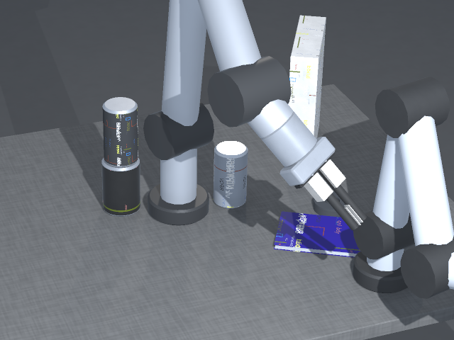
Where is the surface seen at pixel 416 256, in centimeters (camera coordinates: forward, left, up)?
(215.0, -30.4, -13.9)

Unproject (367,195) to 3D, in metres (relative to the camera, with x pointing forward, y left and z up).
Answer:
(2.718, -0.285, -0.052)

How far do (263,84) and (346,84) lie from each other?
316.1 centimetres

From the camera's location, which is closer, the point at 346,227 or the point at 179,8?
the point at 179,8

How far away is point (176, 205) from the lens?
2603 millimetres

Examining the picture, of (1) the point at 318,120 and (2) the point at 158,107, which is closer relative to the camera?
(1) the point at 318,120

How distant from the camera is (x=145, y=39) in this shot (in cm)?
558.2

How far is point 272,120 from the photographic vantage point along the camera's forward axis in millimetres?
2145

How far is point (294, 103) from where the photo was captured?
2721mm

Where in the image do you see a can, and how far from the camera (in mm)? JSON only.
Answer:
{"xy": [120, 132], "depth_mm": 2531}

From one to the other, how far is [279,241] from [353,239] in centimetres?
14.3

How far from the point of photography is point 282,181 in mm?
2759

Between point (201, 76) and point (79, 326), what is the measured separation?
0.516m

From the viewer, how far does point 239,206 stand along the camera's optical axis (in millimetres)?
2663

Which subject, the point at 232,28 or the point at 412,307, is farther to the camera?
the point at 412,307

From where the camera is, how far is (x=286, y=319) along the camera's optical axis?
2347mm

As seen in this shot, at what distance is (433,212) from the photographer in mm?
2175

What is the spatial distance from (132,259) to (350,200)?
48.8 centimetres
